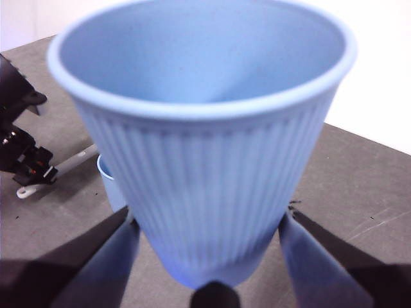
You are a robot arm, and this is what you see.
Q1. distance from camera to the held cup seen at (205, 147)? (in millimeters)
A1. 58 millimeters.

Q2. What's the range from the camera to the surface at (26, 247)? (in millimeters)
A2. Roughly 424 millimeters from the viewpoint.

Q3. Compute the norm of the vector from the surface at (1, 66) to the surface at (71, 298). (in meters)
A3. 0.367 meters

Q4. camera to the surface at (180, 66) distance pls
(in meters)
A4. Close to 0.110 meters.

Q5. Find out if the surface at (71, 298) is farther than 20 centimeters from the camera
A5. no

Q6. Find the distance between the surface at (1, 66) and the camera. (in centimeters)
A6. Looks like 33.9 centimeters.

